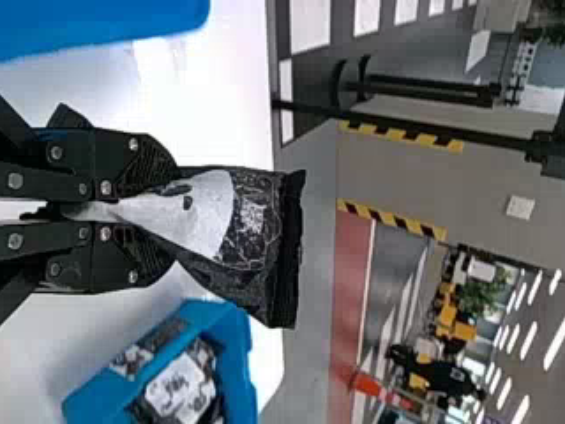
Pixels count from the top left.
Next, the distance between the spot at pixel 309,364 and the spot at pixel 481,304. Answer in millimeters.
approximately 7579 mm
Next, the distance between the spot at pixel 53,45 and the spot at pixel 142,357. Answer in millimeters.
approximately 314 mm
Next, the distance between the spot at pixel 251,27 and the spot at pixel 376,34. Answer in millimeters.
approximately 2500 mm
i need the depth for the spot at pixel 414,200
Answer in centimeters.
approximately 245.7 cm
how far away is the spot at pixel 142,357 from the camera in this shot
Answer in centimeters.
approximately 41.6 cm
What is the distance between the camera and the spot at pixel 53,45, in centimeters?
approximately 23.8 cm
